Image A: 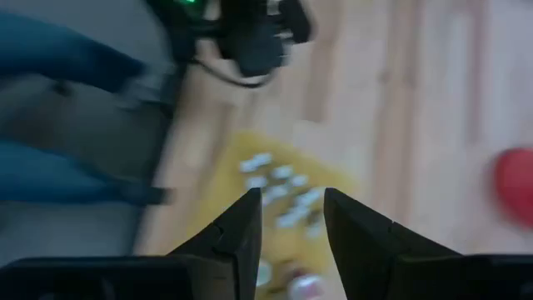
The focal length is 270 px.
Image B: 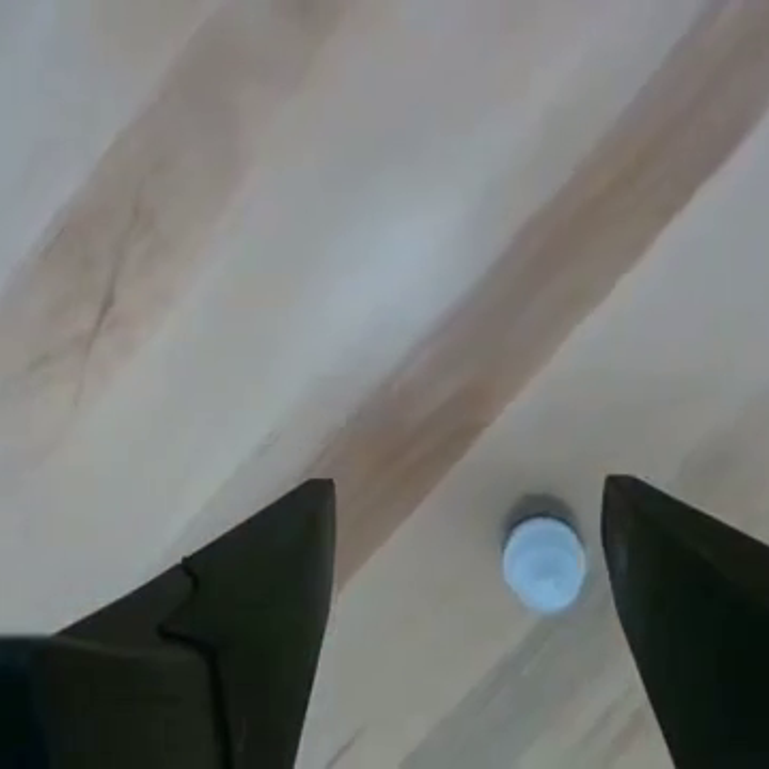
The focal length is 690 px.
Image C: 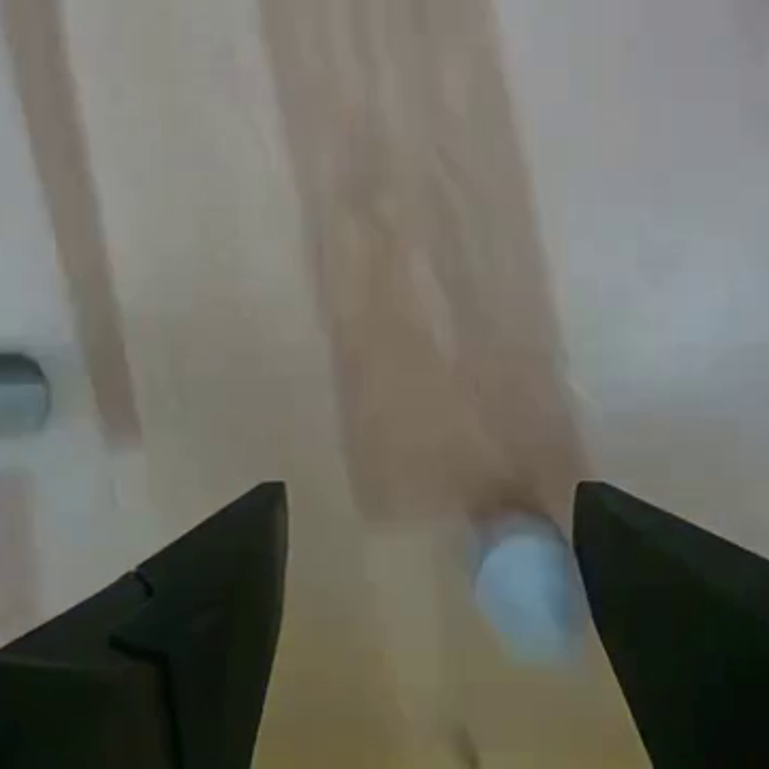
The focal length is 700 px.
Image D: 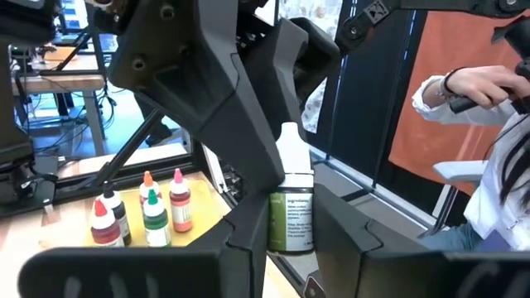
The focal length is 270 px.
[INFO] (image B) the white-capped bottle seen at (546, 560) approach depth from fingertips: 4.0 cm
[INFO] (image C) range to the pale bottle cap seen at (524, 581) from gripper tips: 2.3 cm
